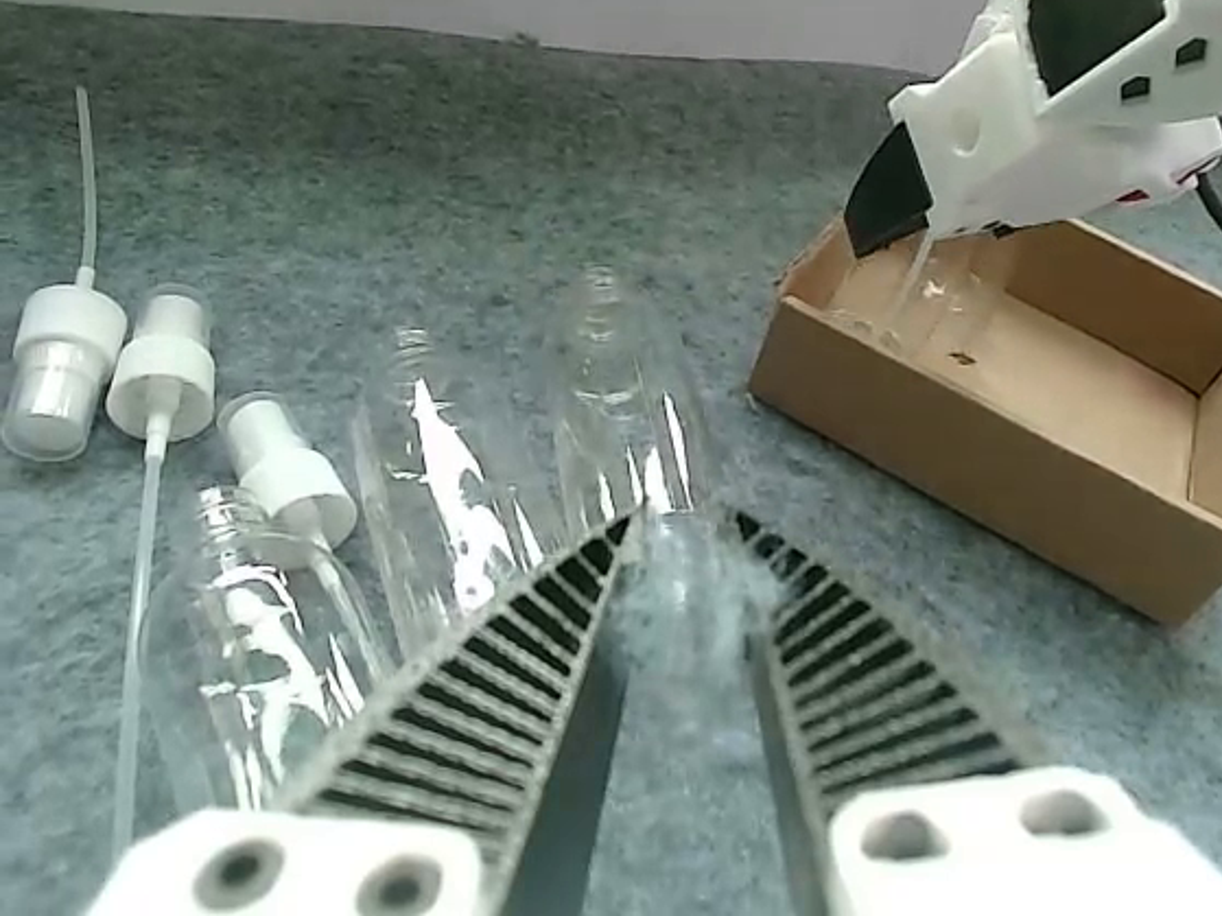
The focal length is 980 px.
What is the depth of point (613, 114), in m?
0.439
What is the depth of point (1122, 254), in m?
0.393
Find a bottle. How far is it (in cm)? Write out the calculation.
Pixel: (259, 648)
Opposite edges: (184, 813), (309, 540)
Apparent span = √((309 − 184)² + (813 − 540)²) = 300 px
Physical span ≈ 6.5 cm
Distance from the camera = focal length × physical span ÷ apparent span = 980 × 6.5 ÷ 300 = 21.2 cm
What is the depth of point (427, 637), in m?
0.229
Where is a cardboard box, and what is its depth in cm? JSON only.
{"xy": [1072, 392], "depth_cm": 38.0}
